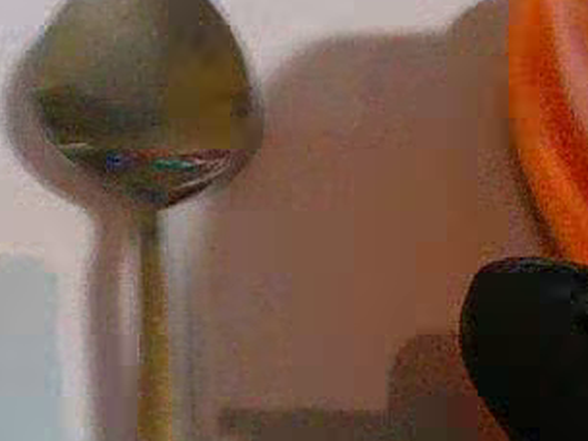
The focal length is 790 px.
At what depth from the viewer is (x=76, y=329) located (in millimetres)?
107

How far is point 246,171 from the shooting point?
0.435ft

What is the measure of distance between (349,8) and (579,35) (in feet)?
0.151

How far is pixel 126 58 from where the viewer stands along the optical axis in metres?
0.129

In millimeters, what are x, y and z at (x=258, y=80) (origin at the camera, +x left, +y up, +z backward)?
(7, 27, -151)

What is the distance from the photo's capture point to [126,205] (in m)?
0.123

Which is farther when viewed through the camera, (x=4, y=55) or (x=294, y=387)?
(x=4, y=55)

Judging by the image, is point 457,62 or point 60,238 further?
point 457,62

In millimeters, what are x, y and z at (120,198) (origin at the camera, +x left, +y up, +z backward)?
(28, 4, -123)

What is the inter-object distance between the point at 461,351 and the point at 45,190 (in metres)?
0.067

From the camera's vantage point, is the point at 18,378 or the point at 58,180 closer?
the point at 18,378

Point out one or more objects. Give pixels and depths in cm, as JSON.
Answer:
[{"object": "spoon", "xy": [138, 144], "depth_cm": 12.1}]

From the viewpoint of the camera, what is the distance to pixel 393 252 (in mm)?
127

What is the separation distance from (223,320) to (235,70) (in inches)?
1.78

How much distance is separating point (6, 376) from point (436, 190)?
0.078 meters

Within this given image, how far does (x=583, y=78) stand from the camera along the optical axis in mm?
147

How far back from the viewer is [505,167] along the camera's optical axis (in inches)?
5.85

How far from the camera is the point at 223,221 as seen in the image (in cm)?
12.4
